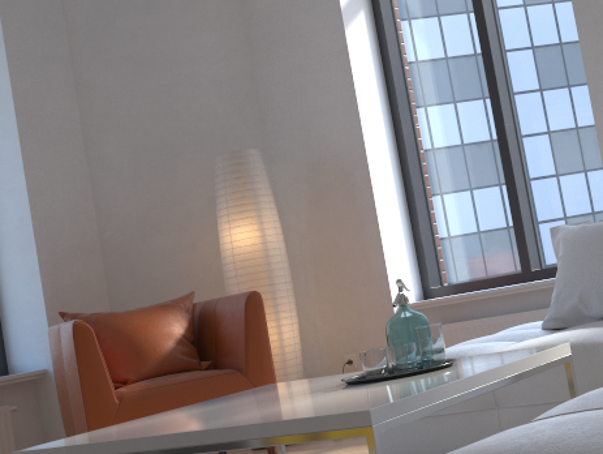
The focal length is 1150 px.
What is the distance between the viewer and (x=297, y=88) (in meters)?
6.48

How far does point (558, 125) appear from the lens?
6082 millimetres

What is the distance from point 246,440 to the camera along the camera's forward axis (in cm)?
257

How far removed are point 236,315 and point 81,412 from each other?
0.82 meters

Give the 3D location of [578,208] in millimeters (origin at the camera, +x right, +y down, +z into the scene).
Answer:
(1471, -100, 6033)

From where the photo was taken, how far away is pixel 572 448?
1.52m

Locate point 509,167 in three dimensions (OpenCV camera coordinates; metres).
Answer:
(1.12, -0.32, 6.12)

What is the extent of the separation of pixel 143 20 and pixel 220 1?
448mm

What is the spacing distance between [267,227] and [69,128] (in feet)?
4.10

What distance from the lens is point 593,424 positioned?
163 centimetres

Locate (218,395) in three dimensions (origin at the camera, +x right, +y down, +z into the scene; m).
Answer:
(-0.37, 0.75, 5.19)

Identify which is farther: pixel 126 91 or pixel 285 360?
pixel 126 91

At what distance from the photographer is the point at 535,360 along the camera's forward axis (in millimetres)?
3066

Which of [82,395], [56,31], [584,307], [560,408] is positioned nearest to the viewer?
[560,408]

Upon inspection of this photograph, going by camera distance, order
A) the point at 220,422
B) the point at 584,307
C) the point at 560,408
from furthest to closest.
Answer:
the point at 584,307 → the point at 220,422 → the point at 560,408

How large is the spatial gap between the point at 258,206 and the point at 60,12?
1600mm

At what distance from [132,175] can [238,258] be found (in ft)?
2.90

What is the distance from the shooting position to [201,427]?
2.71 meters

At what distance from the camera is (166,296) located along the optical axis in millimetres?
6450

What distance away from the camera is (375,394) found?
2.72m

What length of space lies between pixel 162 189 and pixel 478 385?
13.0 ft

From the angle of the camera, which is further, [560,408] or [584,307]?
[584,307]

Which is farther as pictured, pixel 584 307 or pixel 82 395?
pixel 82 395
